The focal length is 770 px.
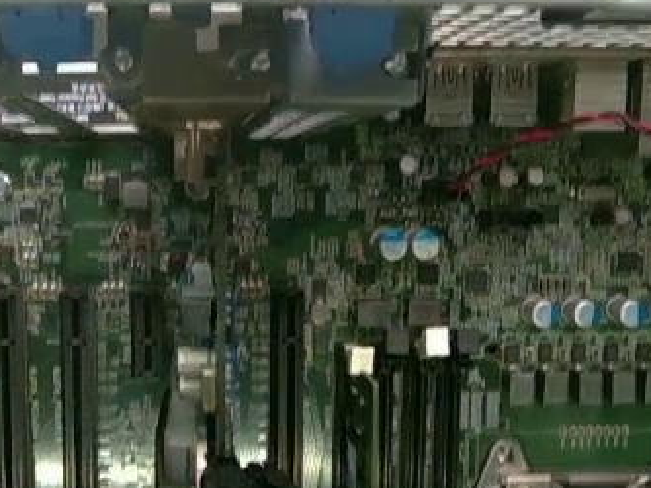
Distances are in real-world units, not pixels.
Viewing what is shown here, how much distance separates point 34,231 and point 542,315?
15.1cm

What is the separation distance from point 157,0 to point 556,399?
0.201 meters

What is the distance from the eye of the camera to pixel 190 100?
0.114 m

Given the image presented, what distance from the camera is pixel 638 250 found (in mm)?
248

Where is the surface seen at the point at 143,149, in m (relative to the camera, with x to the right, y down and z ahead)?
(-0.053, -0.028, 0.219)

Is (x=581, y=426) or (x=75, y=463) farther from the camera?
(x=581, y=426)

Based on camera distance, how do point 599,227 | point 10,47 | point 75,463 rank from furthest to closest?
point 599,227
point 75,463
point 10,47

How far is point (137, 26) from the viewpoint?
0.110 m

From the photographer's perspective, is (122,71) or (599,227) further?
(599,227)

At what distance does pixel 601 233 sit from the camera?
24.5 cm

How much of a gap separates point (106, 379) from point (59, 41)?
5.55 inches

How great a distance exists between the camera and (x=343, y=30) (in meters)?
0.105

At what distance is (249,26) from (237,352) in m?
0.132

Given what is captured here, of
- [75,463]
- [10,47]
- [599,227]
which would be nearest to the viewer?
[10,47]

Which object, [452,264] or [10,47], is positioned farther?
[452,264]

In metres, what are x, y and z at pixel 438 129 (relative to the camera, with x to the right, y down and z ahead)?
(0.032, -0.033, 0.231)

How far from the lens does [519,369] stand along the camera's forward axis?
0.800 ft

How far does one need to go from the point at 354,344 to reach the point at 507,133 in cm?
7.6

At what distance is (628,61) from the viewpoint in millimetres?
213

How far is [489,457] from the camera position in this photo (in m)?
0.244

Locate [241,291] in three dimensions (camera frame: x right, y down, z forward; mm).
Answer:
(-25, 14, 226)

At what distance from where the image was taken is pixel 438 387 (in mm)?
237

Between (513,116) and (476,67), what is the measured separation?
1.8 cm
